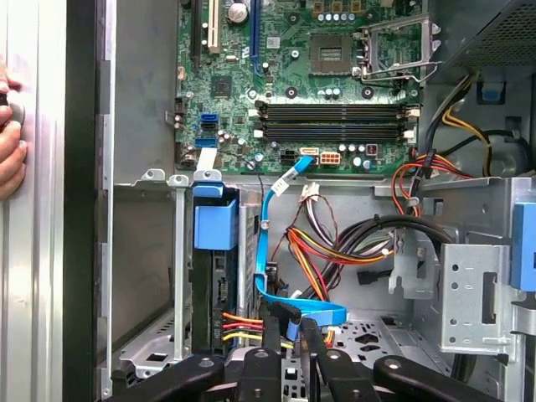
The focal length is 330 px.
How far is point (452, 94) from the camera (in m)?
0.30
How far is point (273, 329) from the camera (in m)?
0.14
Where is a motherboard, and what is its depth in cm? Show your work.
Location: (274, 90)
Endpoints: (177, 87), (419, 87)
Apparent size = 419 − 177 = 242 px
Physical size ≈ 24.0 cm
Depth = focal length × physical size / apparent size = 330 × 24.0 / 242 = 32.7 cm
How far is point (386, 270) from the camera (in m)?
0.33
